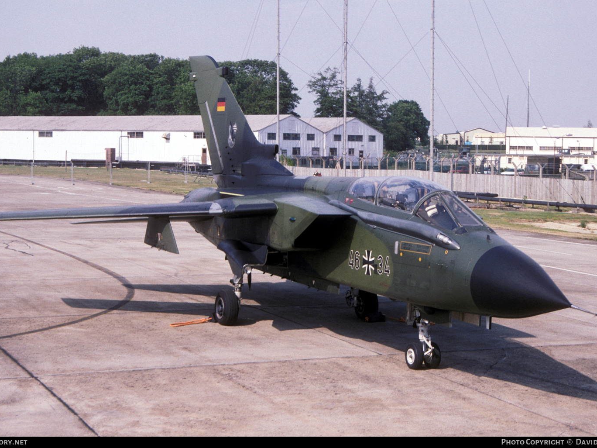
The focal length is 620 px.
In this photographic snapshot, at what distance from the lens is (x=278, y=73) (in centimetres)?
5205

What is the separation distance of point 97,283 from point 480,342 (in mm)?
9435

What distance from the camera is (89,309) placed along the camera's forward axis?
12910mm

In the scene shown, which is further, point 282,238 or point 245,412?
point 282,238

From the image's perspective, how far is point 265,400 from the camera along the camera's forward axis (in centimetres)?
797

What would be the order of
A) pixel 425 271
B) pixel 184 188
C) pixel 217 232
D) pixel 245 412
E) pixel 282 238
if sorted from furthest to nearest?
pixel 184 188 → pixel 217 232 → pixel 282 238 → pixel 425 271 → pixel 245 412

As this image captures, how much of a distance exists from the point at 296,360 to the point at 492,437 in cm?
370

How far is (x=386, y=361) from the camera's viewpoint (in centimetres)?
995

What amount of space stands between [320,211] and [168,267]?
29.8ft

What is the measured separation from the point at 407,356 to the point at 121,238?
54.9 ft

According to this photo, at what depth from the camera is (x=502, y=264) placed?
26.8 feet

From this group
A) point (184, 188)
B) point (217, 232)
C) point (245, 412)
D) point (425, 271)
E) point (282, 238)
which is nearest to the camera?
point (245, 412)

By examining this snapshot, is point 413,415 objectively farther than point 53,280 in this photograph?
No

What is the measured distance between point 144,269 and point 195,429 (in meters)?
11.4

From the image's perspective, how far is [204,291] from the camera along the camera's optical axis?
49.8 feet

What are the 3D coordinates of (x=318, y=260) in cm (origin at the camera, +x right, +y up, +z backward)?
(36, -67, -1135)

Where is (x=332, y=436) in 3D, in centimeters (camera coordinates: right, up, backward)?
(37, -234, -680)

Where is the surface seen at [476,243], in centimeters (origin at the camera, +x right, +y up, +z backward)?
(246, -27, -858)

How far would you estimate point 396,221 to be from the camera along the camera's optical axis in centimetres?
962

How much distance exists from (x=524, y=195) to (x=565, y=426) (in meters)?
37.9

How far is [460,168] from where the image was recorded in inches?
2319

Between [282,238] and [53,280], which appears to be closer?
[282,238]

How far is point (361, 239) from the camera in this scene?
33.8 ft
